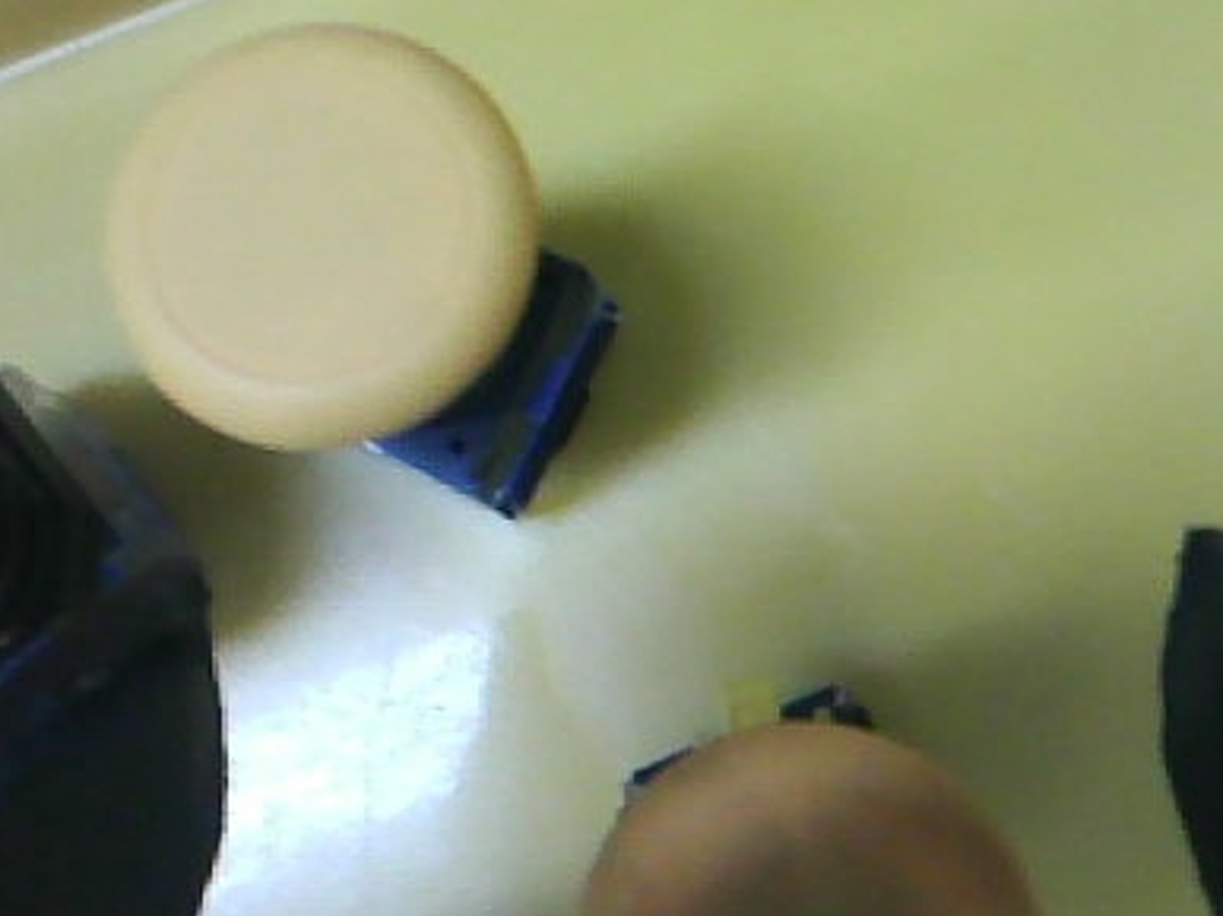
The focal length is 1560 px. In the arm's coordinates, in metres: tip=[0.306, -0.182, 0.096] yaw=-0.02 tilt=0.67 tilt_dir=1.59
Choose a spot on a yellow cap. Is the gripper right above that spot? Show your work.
Yellow cap: at (324, 213)
Where the gripper would land: (742, 696)
Error right in the picture: about -0.034 m
Error up in the picture: about 0.039 m
Picture right, in the arm's axes = (cos(yaw), sin(yaw)) = (cos(-0.02), sin(-0.02)) = (1.000, -0.020)
Picture up, in the arm's axes = (-sin(yaw), cos(yaw)) = (0.020, 1.000)
Move = error right * picture right + error up * picture up = -0.034 * (1.000, -0.020) + 0.039 * (0.020, 1.000) = (-0.033, 0.040) m
Goal = tip + move = (0.306, -0.182) + (-0.033, 0.040) = (0.273, -0.142) m
Distance to move = sqrt((-0.033)^2 + 0.040^2) = 0.052 m
Lined up (within 0.02 m)? 0.052 >= 0.02, so no
